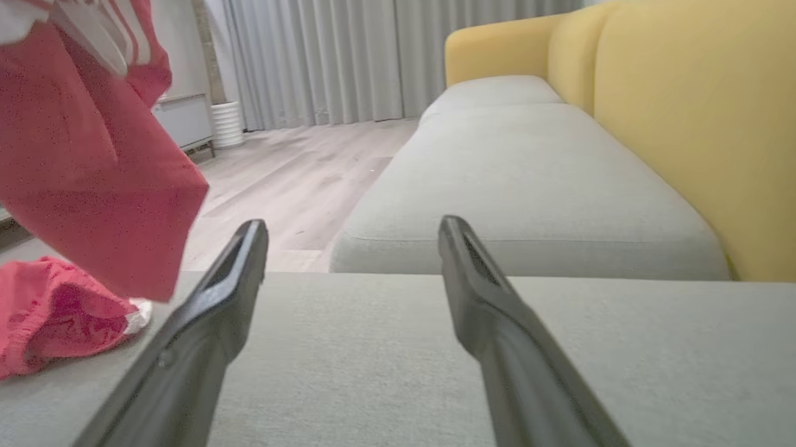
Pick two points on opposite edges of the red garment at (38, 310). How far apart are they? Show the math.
Physical size ≈ 9.4 cm
Endpoints: (23, 261), (53, 358)
Size in the image = √((53 - 23)² + (358 - 261)²) = 102 px
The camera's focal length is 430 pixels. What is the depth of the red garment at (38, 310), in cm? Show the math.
Depth = focal length × physical size / size in the image = 430 × 9.4 / 102 = 39.6 cm
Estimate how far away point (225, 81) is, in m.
3.806
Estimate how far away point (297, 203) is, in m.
1.950
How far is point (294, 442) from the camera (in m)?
0.270
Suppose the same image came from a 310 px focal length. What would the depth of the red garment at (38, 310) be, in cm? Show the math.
Depth = focal length × physical size / size in the image = 310 × 9.4 / 102 = 28.6 cm
